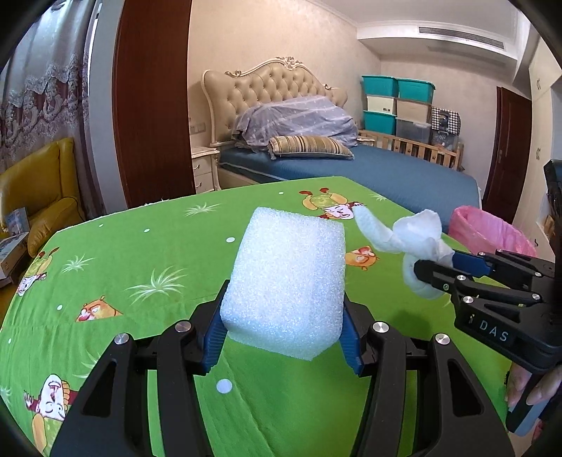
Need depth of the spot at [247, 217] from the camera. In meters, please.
I'd estimate 0.353 meters.
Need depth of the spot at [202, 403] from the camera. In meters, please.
I'd estimate 0.113 meters.
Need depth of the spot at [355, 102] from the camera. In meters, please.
I'd estimate 2.903 meters.
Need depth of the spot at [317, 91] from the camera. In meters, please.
I'd estimate 2.239 meters.
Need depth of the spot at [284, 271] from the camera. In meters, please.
I'd estimate 0.093 meters.
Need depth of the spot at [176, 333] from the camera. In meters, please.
I'd estimate 0.068 meters.
